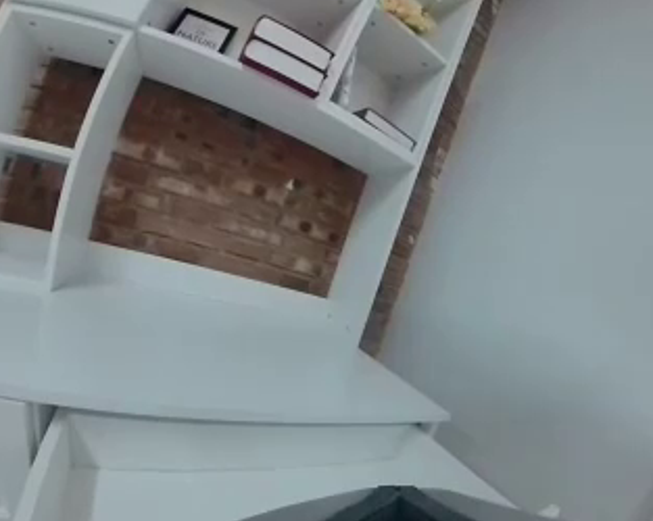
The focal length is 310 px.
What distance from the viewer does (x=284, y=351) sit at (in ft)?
1.97

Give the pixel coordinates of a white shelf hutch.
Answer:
[226,23]

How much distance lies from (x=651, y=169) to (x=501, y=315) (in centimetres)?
56.1

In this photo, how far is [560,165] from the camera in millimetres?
767

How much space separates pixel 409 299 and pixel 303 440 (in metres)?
0.84

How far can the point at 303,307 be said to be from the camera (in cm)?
97.7

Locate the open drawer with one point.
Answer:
(226, 472)

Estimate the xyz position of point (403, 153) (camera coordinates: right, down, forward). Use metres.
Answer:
(0.186, -0.276, 0.786)

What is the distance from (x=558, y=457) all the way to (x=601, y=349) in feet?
0.94

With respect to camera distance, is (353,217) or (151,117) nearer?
(151,117)

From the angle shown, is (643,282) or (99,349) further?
(643,282)

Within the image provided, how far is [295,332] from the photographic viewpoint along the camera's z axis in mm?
770

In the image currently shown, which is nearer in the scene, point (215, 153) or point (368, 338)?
point (215, 153)

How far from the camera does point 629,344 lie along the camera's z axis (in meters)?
0.48

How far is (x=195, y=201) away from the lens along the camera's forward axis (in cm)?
90.2

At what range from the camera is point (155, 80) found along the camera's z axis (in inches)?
32.01

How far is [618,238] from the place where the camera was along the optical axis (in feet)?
1.87

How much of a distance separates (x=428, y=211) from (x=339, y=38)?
0.70 metres

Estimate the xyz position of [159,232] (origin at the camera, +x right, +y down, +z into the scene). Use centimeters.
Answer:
(-46.2, -8.9, 87.4)
